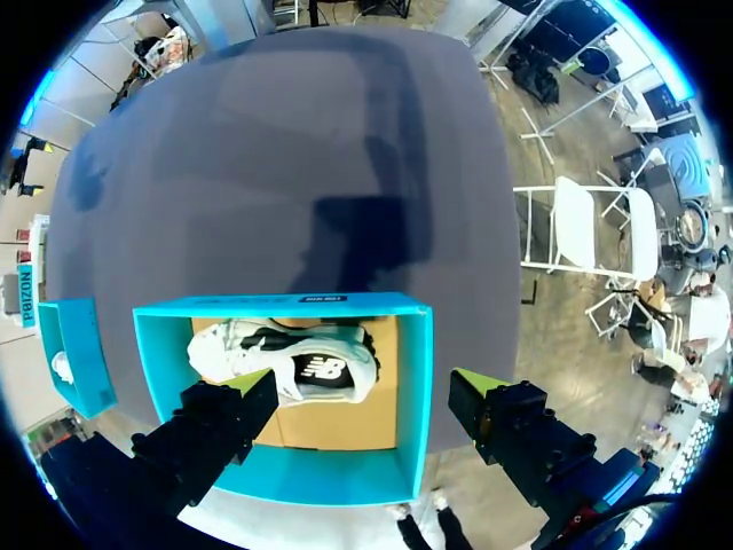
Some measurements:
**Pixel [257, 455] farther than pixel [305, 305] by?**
around 8.1 cm

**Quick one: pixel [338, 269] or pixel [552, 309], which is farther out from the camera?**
pixel [552, 309]

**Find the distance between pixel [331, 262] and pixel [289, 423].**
around 29.0 cm

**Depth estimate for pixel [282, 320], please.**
around 35.3 cm

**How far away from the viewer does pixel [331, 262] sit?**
around 35.9 cm

